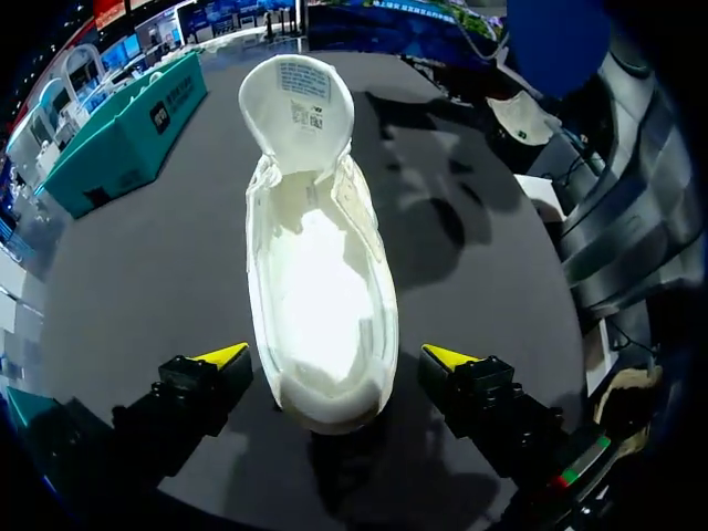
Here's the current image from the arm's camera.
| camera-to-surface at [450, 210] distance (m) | 0.259 |
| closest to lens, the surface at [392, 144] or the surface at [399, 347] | surface at [399, 347] |
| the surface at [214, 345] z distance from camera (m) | 0.183 |
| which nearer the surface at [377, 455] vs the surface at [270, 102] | surface at [270, 102] |
